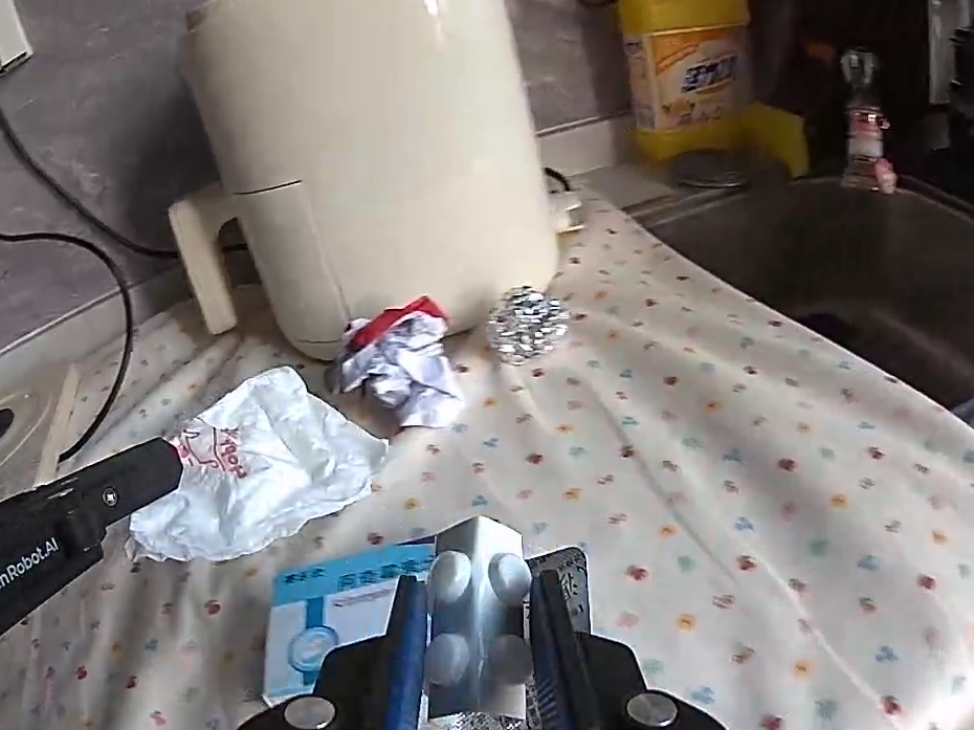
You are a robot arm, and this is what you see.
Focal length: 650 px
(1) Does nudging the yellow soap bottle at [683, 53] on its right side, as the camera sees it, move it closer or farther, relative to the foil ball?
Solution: closer
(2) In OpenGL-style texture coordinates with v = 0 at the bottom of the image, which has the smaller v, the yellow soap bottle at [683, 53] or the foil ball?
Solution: the foil ball
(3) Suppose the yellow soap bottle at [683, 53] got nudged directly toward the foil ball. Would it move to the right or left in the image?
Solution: left
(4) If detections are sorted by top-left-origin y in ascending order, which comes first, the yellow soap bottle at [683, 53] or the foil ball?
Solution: the yellow soap bottle
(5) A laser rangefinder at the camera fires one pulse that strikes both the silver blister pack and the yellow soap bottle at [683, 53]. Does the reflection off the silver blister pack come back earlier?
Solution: yes
